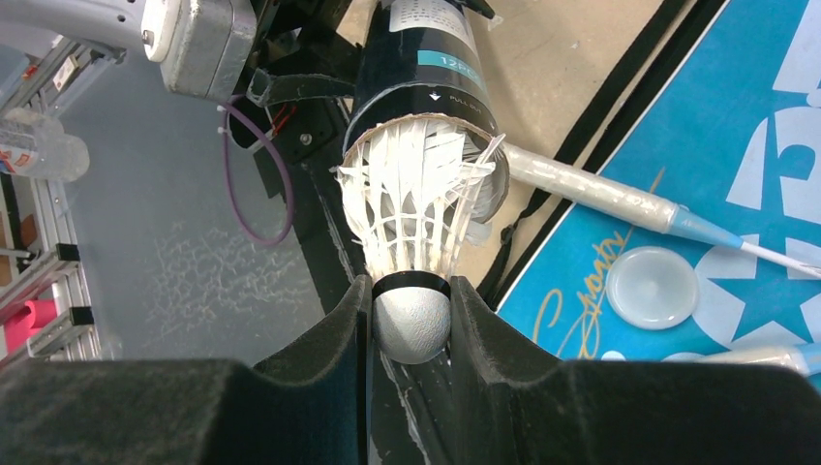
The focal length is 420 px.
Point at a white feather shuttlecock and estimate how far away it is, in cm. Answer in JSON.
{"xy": [414, 173], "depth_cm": 14.4}
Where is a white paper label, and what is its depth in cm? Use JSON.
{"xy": [417, 18], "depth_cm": 19.8}
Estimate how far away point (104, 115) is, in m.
0.666
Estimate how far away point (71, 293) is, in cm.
66.3
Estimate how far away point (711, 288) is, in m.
0.316
